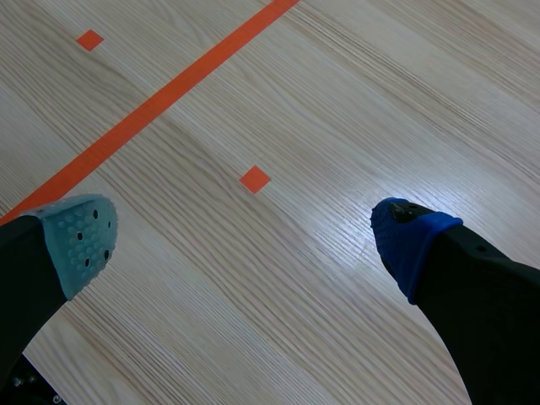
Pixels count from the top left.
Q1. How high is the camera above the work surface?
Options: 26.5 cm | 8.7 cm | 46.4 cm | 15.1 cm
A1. 26.5 cm

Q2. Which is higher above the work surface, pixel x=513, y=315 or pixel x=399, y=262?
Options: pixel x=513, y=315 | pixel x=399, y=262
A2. pixel x=513, y=315

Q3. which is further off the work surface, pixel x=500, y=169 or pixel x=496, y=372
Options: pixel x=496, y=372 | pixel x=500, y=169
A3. pixel x=496, y=372

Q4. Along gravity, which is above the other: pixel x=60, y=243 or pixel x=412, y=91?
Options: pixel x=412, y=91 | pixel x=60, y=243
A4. pixel x=60, y=243

